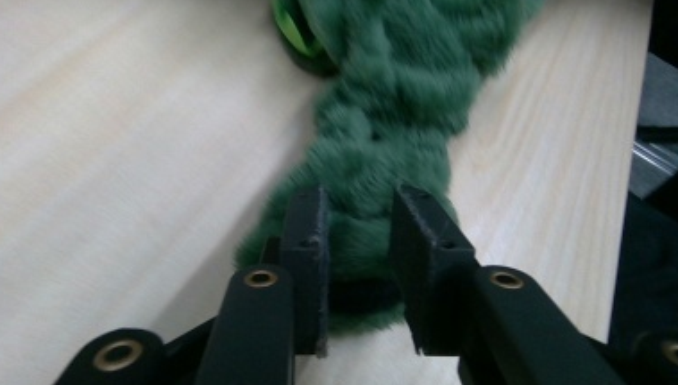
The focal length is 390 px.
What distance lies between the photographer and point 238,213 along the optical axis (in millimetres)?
131

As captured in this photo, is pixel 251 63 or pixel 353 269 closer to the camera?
pixel 353 269

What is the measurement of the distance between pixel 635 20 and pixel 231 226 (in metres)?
0.290

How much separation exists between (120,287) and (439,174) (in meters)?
0.104

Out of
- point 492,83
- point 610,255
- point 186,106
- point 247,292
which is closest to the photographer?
point 247,292

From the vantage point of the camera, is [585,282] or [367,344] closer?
[367,344]

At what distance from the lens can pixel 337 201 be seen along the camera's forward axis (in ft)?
0.370

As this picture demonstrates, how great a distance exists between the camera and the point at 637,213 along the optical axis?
30.6cm

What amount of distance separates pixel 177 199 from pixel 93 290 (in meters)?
0.036

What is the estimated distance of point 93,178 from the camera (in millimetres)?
123

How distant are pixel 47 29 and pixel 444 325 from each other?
17.1 centimetres

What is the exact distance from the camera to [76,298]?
0.108m

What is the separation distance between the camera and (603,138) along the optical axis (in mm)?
198

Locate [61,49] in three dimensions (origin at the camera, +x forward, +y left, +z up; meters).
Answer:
(0.141, 0.104, 0.054)

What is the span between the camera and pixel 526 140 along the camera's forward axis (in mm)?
183

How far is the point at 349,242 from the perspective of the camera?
10.1 centimetres

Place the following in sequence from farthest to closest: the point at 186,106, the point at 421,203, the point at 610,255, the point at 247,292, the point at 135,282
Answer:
1. the point at 610,255
2. the point at 186,106
3. the point at 135,282
4. the point at 421,203
5. the point at 247,292

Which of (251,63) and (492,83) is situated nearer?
(251,63)

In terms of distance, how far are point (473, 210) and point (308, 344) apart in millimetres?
103

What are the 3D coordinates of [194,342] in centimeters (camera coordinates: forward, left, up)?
(6.4, 2.5, -2.5)

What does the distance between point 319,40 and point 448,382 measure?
0.133m

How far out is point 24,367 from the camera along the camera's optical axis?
98mm

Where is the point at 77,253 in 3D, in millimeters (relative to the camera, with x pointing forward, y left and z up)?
(113, 78, -18)
